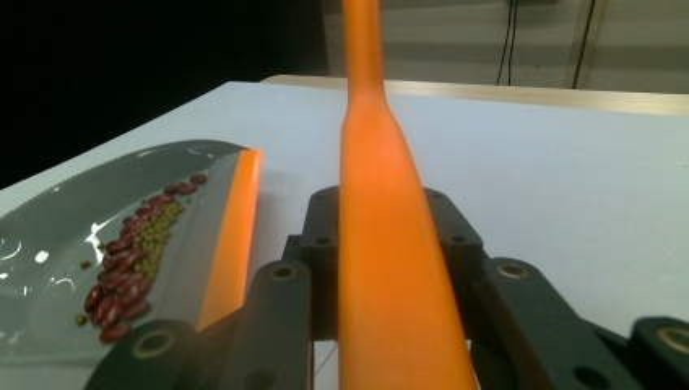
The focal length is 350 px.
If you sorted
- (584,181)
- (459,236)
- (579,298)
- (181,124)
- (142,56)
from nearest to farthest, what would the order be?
(459,236)
(579,298)
(584,181)
(181,124)
(142,56)

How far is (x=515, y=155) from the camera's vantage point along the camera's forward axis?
0.911ft

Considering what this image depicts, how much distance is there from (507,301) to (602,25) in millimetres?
1437

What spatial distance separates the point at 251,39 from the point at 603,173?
118.3 cm

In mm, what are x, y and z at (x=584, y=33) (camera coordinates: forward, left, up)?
(1145, -790, 531)

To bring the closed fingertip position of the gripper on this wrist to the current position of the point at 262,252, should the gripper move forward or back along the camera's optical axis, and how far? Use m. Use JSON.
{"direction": "forward", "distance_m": 0.118}

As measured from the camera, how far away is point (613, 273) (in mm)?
178

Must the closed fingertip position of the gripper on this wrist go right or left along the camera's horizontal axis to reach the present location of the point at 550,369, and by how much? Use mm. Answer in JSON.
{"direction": "right", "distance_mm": 19}

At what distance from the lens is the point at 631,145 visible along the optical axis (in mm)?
264

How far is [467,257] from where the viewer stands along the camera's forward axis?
0.079 m

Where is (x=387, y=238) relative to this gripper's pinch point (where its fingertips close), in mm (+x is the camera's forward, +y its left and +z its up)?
(-31, -1, -2)

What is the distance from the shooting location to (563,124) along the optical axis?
0.305 meters

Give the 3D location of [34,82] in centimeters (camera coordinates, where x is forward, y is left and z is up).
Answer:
(75.7, 66.6, 24.5)

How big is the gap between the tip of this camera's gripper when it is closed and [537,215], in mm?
155

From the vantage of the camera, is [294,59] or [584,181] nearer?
[584,181]

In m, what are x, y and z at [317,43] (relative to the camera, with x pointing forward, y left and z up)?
(1.333, 0.096, 0.578)

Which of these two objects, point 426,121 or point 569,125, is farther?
point 426,121

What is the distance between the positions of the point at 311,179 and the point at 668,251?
0.231m

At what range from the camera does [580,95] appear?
1.271 feet

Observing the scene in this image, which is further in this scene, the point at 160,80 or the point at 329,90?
the point at 160,80

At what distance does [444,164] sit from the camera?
28.2cm

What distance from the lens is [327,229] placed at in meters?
0.087

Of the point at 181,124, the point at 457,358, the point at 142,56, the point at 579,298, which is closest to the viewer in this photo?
the point at 457,358

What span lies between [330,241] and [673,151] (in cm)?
29.5

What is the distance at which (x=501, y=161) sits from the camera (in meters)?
0.274

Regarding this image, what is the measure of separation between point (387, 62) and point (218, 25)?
2.386 ft

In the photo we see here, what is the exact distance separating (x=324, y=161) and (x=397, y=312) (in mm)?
258
